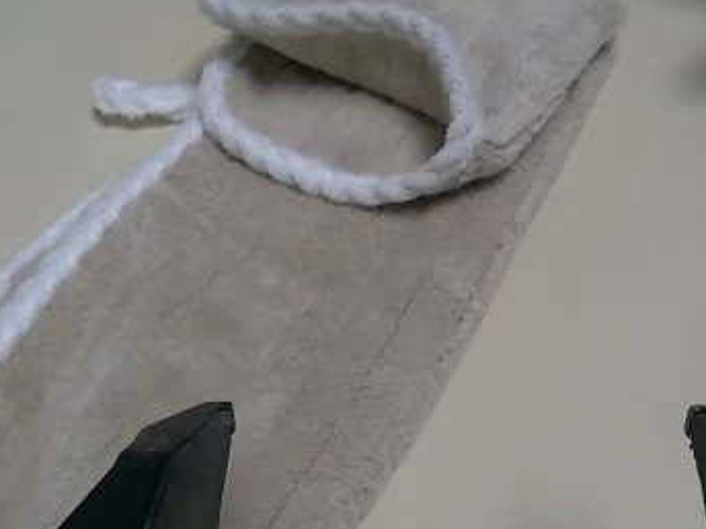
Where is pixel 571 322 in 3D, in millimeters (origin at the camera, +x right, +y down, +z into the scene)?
(61, 17, 226)

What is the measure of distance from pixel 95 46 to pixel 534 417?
23.5 centimetres

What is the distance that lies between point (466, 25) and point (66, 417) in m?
0.171

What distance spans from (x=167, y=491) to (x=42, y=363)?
0.133 metres

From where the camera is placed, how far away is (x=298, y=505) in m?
0.185

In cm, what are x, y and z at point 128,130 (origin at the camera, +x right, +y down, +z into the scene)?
(-7.9, -4.7, 29.4)

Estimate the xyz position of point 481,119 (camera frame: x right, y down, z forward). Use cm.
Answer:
(3.7, -4.1, 23.7)

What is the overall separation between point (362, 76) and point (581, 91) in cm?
8.9

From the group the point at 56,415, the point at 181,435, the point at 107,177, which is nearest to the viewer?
the point at 181,435

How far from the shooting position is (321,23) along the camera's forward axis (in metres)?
0.252

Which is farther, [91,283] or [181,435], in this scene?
[91,283]

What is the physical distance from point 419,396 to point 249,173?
0.097 meters

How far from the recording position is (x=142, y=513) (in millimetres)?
86

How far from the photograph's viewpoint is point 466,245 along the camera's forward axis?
244 mm

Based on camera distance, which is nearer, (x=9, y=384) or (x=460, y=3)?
(x=9, y=384)

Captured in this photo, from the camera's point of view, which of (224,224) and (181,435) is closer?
(181,435)

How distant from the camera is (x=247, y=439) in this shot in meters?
0.194

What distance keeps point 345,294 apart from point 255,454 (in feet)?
0.183

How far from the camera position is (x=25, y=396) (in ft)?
0.665

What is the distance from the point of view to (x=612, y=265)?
0.793 ft

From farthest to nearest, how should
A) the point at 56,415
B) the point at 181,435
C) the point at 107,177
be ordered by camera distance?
the point at 107,177 > the point at 56,415 > the point at 181,435

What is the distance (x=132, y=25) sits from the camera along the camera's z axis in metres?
0.347

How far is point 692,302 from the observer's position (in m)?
0.230
